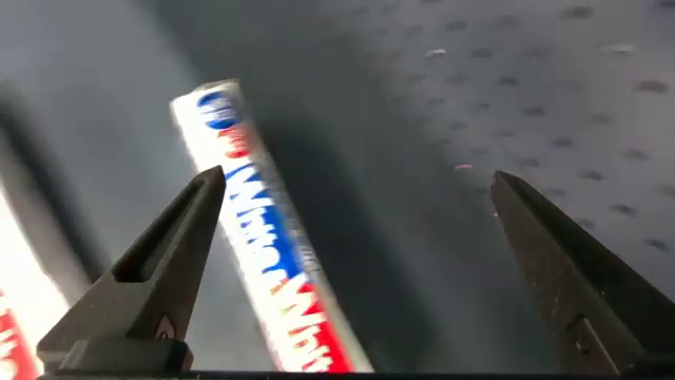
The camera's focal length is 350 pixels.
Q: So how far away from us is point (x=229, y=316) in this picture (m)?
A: 0.203 m
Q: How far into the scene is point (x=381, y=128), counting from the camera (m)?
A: 0.283 m
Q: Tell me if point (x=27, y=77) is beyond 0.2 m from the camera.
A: yes
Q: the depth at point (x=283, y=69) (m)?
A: 0.291 m
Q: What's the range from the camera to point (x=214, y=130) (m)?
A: 0.193 m
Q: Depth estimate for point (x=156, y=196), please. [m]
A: 0.227 m
